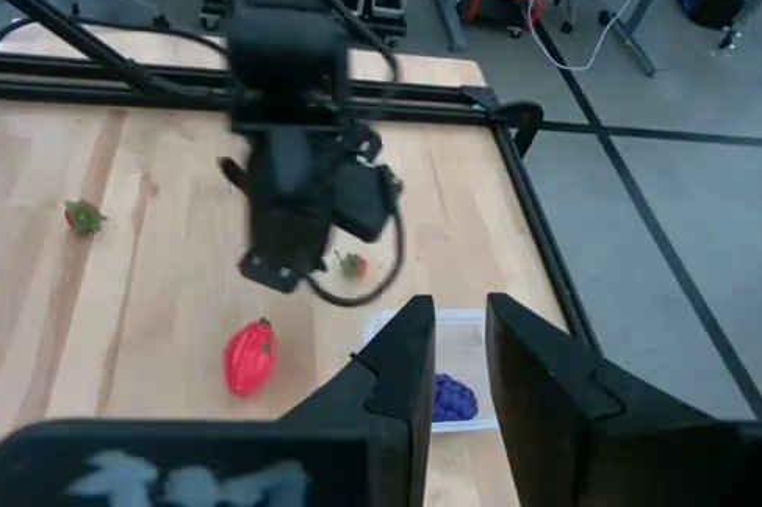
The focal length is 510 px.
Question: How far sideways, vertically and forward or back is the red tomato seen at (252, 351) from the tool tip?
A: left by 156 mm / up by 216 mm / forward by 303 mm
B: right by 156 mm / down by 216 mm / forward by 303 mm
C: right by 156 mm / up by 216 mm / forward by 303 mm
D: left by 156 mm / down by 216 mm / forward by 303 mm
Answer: D

